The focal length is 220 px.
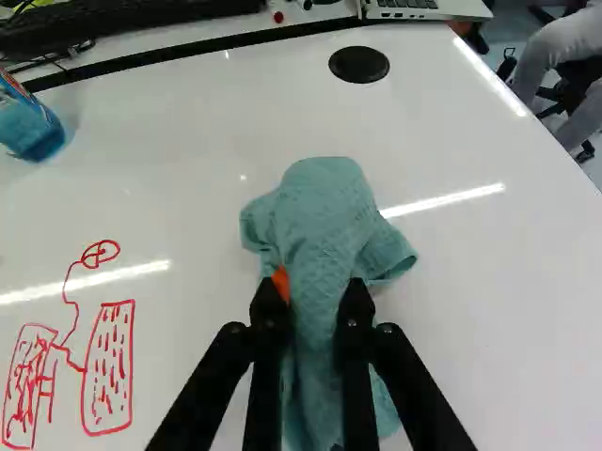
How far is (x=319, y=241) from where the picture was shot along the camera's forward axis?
126mm

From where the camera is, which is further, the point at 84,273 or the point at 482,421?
the point at 84,273

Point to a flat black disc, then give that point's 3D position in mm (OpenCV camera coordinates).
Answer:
[359,66], at (76, -246, 331)

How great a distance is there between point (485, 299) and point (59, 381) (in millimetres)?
370

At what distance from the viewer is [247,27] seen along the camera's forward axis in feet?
1.221

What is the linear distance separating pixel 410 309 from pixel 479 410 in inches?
3.35

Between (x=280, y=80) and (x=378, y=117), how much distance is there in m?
0.152

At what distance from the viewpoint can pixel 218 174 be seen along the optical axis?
0.847 feet

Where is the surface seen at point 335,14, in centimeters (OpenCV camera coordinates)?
(4.6, -37.6, 38.2)

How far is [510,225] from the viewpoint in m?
0.229

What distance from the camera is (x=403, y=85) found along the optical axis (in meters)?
0.316

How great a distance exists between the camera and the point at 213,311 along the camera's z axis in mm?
198

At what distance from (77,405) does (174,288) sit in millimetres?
111

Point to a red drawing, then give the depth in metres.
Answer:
[107,366], 0.180 metres

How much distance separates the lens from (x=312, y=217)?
13.1cm

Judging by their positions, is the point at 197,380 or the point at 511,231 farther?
the point at 511,231

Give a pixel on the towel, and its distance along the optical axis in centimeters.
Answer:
(325, 220), 13.1 centimeters

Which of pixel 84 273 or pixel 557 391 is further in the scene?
pixel 84 273

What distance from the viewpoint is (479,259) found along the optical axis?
21.5 cm

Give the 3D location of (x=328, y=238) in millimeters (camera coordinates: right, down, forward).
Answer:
(11, 3, 127)
